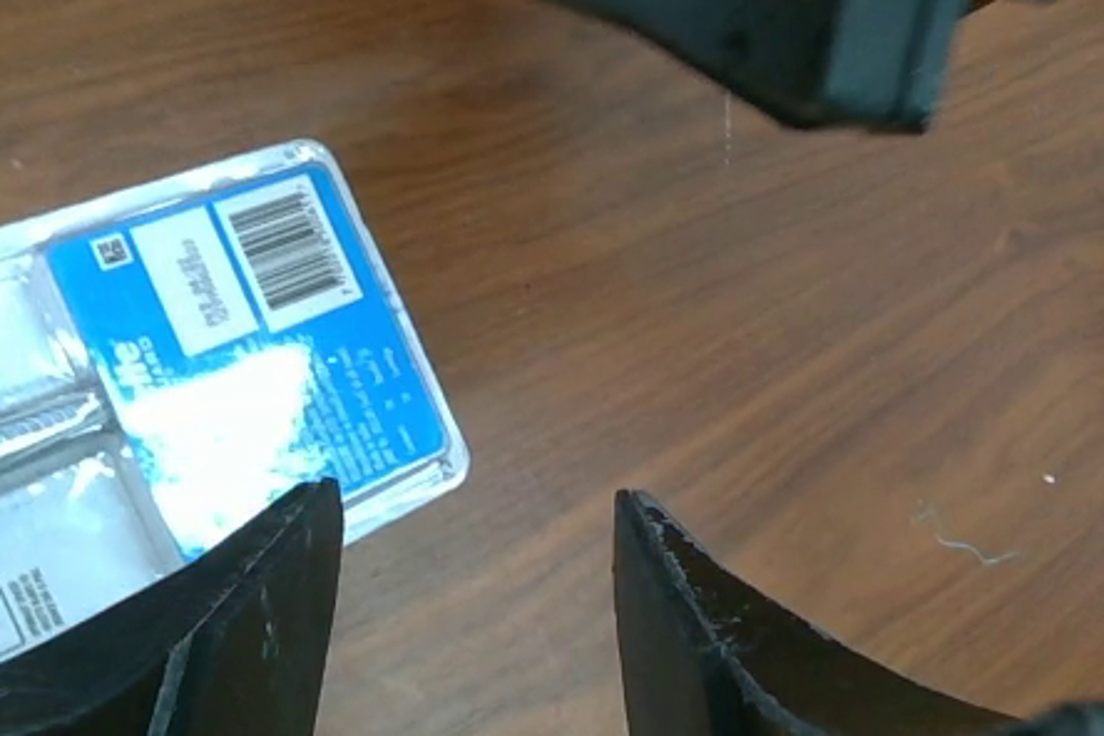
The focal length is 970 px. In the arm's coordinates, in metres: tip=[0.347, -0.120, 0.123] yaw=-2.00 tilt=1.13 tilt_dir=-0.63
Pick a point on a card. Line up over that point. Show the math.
Card: pixel (239, 369)
Where the gripper would land: (314, 543)
Offset right in the picture ≈ -0.025 m
Offset up in the picture ≈ 0.039 m
Picture right, in the arm's axes = (cos(yaw), sin(yaw)) = (cos(-2.00), sin(-2.00)) = (-0.416, -0.909)
Picture up, in the arm's axes = (-sin(yaw), cos(yaw)) = (0.909, -0.416)
Move = offset right × picture right + offset up × picture up = -0.025 × (-0.416, -0.909) + 0.039 × (0.909, -0.416) = (0.046, 0.007) m
Goal = tip + move = (0.347, -0.120) + (0.046, 0.007) = (0.393, -0.113) m
Distance to move = √(0.046² + 0.007²) = 0.047 m
Lined up before moving (within 0.02 m)? 0.047 ≥ 0.02, so no
